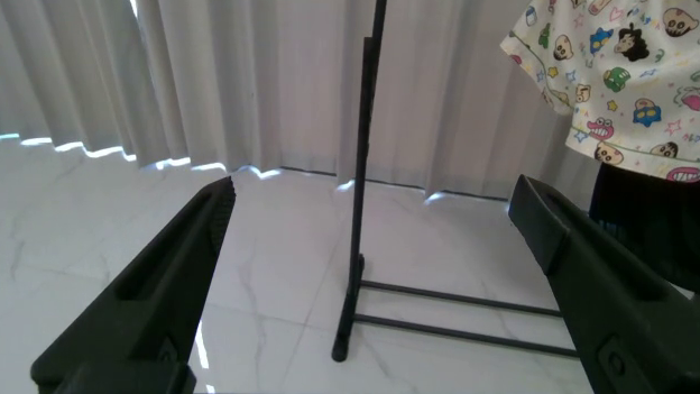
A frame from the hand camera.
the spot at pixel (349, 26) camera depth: 56 inches.
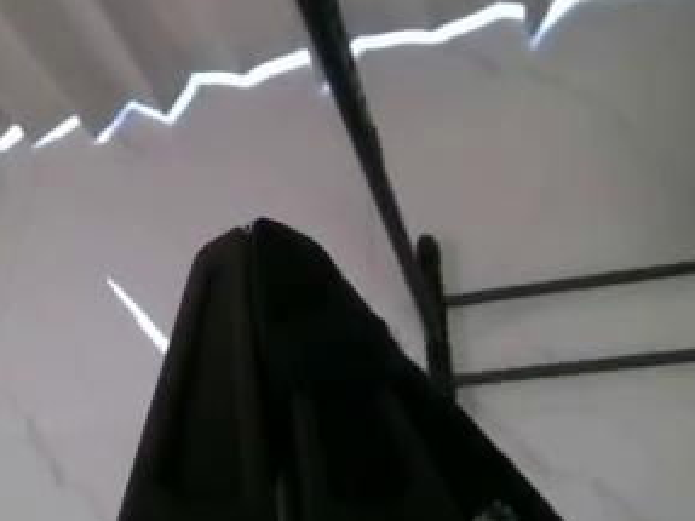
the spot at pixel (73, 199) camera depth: 67 inches.
